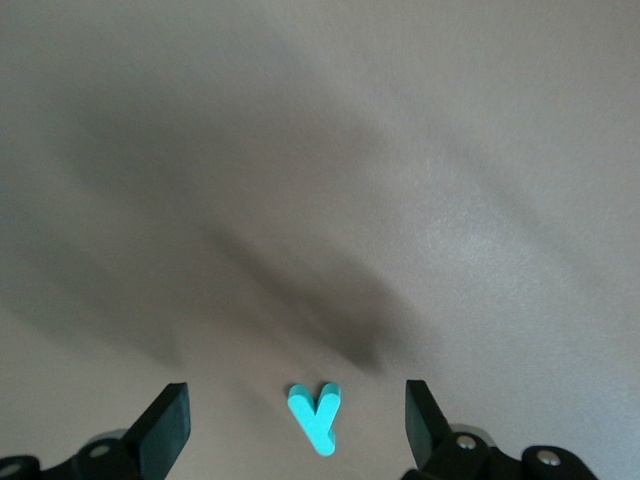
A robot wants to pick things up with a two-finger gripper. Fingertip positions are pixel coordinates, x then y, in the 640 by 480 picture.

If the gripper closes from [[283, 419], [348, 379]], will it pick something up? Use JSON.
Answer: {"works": true}

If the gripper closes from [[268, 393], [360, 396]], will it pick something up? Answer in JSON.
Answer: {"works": true}

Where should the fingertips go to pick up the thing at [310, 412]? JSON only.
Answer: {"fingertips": [[320, 361], [323, 470]]}

